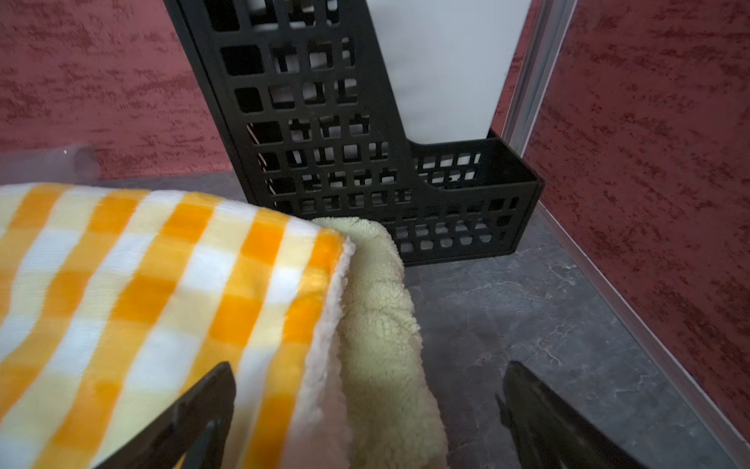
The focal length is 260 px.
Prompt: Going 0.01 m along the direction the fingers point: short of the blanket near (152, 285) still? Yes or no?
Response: yes

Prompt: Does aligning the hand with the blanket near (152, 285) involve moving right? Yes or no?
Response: no

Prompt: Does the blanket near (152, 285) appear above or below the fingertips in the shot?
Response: above

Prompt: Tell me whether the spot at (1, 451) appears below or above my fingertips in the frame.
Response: below

